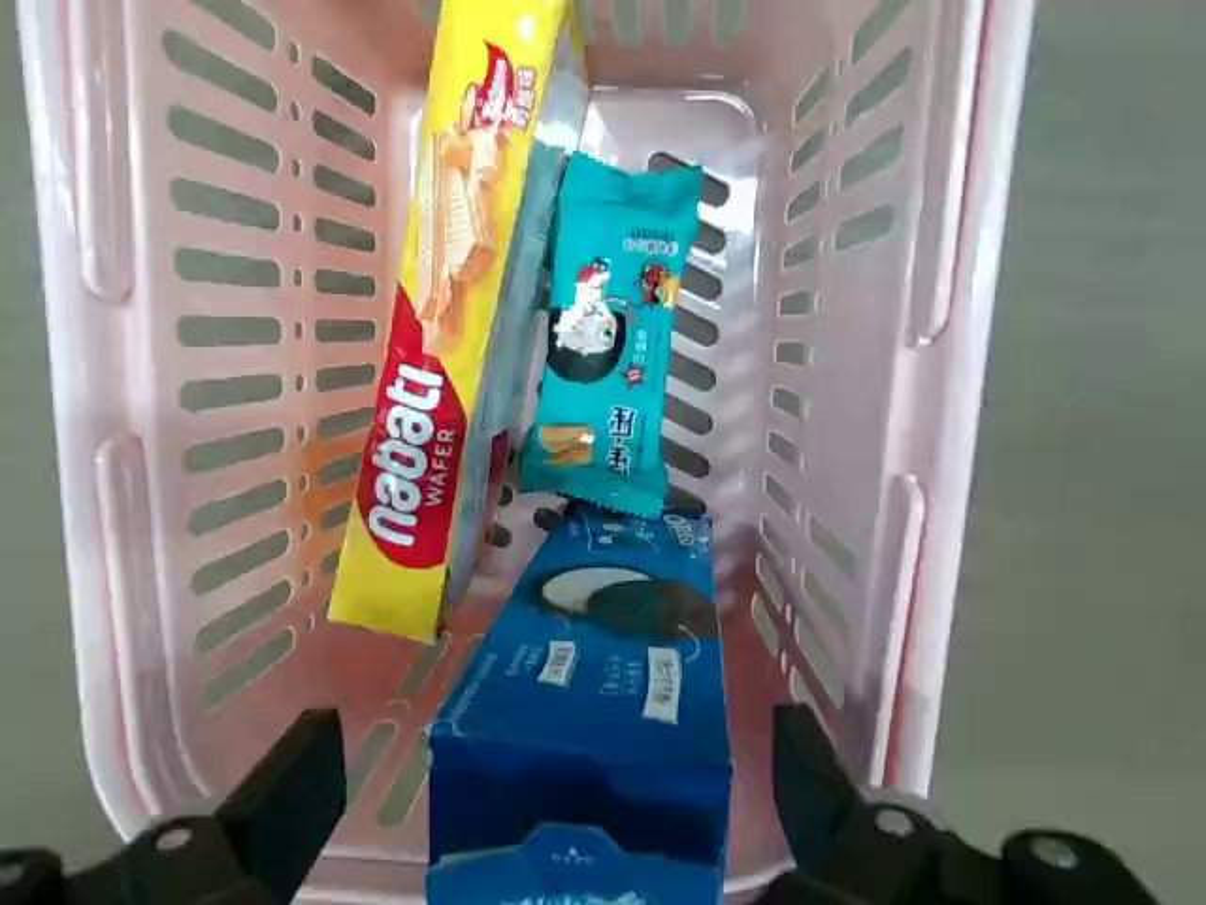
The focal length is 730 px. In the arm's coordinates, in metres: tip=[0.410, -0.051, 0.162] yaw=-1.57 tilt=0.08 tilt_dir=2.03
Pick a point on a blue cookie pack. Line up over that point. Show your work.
Blue cookie pack: at (585, 726)
Where the gripper would land: (565, 711)
Gap right in the picture ≈ 0.006 m
Gap up in the picture ≈ 0.003 m
Picture right, in the arm's axes = (cos(yaw), sin(yaw)) = (cos(-1.57), sin(-1.57)) = (0.001, -1.000)
Picture up, in the arm's axes = (-sin(yaw), cos(yaw)) = (1.000, 0.001)
Move = gap right · picture right + gap up · picture up = 0.006 · (0.001, -1.000) + 0.003 · (1.000, 0.001) = (0.003, -0.006) m
Goal = tip + move = (0.410, -0.051) + (0.003, -0.006) = (0.413, -0.057) m
Length of the move = √(0.003² + (-0.006)²) = 0.007 m
Already lined up (within 0.02 m)? 0.007 < 0.02, so yes
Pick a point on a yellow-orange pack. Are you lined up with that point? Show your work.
Yellow-orange pack: at (443, 359)
Where the gripper would land: (565, 711)
Gap right in the picture ≈ -0.041 m
Gap up in the picture ≈ 0.073 m
Picture right, in the arm's axes = (cos(yaw), sin(yaw)) = (cos(-1.57), sin(-1.57)) = (0.001, -1.000)
Picture up, in the arm's axes = (-sin(yaw), cos(yaw)) = (1.000, 0.001)
Move = gap right · picture right + gap up · picture up = -0.041 · (0.001, -1.000) + 0.073 · (1.000, 0.001) = (0.073, 0.041) m
Goal = tip + move = (0.410, -0.051) + (0.073, 0.041) = (0.483, -0.010) m
Length of the move = √(0.073² + 0.041²) = 0.084 m
Lined up (within 0.02 m)? 0.084 ≥ 0.02, so no
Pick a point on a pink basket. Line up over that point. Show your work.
Pink basket: at (85, 378)
Where the gripper would land: (565, 711)
Gap right in the picture ≈ -0.107 m
Gap up in the picture ≈ 0.070 m
Picture right, in the arm's axes = (cos(yaw), sin(yaw)) = (cos(-1.57), sin(-1.57)) = (0.001, -1.000)
Picture up, in the arm's axes = (-sin(yaw), cos(yaw)) = (1.000, 0.001)
Move = gap right · picture right + gap up · picture up = -0.107 · (0.001, -1.000) + 0.070 · (1.000, 0.001) = (0.070, 0.107) m
Goal = tip + move = (0.410, -0.051) + (0.070, 0.107) = (0.480, 0.056) m
Length of the move = √(0.070² + 0.107²) = 0.128 m
Already lined up (within 0.02 m)? 0.128 ≥ 0.02, so no
